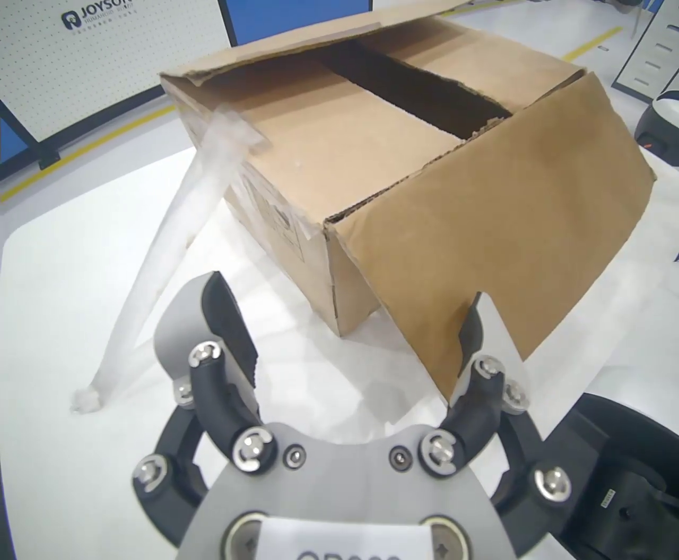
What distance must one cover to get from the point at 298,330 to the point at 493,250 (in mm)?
186

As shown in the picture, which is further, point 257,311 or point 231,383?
point 257,311

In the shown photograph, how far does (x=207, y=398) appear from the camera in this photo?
0.068 metres

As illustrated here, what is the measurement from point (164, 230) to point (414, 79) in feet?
0.827

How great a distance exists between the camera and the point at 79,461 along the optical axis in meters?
0.202

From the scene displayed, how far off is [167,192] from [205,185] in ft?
0.915

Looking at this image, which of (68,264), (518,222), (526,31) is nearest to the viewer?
(518,222)

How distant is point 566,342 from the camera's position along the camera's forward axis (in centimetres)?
24.9

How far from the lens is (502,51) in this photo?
228 mm

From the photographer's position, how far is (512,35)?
2.285 meters

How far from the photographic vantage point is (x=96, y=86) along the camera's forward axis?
143.3 centimetres

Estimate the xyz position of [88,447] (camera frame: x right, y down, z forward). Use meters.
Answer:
(-0.231, 0.150, 0.208)

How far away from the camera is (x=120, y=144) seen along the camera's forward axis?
151.0 centimetres

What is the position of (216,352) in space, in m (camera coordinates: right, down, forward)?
(-0.040, 0.022, 0.077)

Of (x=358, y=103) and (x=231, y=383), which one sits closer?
(x=231, y=383)

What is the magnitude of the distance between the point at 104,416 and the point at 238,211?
0.237 metres

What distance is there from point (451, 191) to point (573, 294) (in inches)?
5.00

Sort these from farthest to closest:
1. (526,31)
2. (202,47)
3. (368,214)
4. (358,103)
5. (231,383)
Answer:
(526,31) → (202,47) → (358,103) → (368,214) → (231,383)

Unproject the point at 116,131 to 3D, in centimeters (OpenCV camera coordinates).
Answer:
(-153.4, -100.1, 158.6)

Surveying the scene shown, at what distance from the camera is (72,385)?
234 millimetres

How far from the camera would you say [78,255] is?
314mm

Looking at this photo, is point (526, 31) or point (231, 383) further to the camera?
point (526, 31)

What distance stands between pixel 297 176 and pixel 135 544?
300 mm
